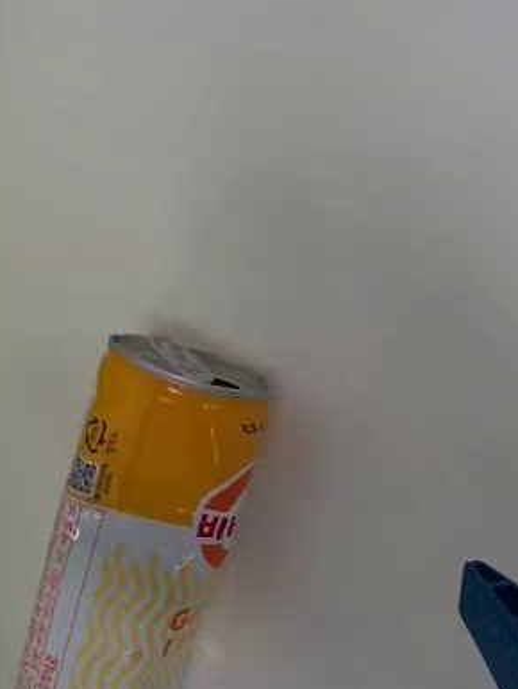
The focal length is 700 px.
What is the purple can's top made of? The can is orange and white, not purple; its top looks like metal.
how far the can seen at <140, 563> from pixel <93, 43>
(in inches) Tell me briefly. Roughly 7.6 inches in a straight line.
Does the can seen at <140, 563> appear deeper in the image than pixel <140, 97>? No.
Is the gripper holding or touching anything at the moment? No, nothing that can be seen.
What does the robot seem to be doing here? It may be reaching toward a drink can to pick it up, though the photo alone doesn't confirm that.
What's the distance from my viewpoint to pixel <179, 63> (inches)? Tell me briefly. Approximately 9.8 inches.
